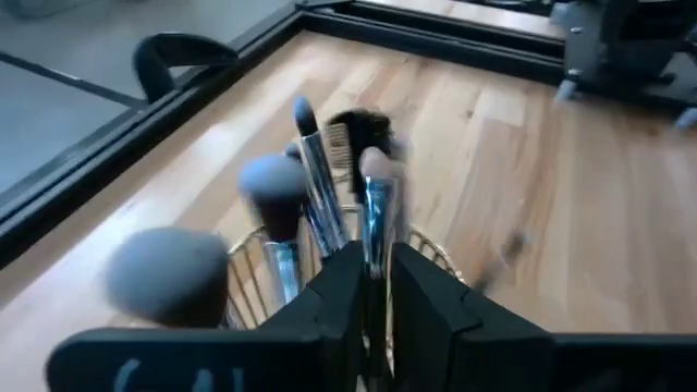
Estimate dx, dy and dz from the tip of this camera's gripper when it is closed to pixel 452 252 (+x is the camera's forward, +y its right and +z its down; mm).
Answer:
(115, 55, 14)

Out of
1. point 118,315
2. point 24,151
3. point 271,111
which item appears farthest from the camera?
point 24,151

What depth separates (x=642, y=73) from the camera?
13.07 inches

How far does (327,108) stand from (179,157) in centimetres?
13.6

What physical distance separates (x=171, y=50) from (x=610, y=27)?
0.414 metres

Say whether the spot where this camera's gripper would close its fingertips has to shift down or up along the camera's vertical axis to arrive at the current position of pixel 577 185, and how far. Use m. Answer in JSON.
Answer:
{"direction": "up", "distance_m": 0.030}

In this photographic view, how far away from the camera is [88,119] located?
5.383ft

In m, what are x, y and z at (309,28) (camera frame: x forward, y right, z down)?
(0.435, -0.051, -0.212)

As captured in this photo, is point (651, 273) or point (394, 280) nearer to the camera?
point (394, 280)

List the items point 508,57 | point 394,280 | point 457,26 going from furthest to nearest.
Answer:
point 457,26
point 508,57
point 394,280

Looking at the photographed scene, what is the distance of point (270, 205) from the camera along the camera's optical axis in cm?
9.2

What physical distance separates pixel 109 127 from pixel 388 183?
6.216 ft

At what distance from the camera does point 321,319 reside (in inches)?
2.40

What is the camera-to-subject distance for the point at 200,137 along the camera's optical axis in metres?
0.300

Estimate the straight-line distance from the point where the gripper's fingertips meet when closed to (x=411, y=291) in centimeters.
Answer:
2.7

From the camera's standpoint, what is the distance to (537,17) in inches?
18.28

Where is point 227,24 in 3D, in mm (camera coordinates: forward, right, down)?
(2309, -817, -1155)

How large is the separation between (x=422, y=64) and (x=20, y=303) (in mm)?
386

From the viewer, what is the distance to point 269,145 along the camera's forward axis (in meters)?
0.293

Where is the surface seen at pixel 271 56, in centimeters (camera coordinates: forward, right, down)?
(39.4, -8.9, -16.1)

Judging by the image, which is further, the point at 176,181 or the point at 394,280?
the point at 176,181

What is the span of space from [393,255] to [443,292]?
0.026 metres

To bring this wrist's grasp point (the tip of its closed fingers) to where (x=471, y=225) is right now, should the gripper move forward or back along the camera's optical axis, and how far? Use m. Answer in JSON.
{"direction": "forward", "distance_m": 0.130}

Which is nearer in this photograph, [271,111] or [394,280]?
[394,280]

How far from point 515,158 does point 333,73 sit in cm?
20.1

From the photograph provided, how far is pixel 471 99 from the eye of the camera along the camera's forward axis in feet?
1.123

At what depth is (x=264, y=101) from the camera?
336mm
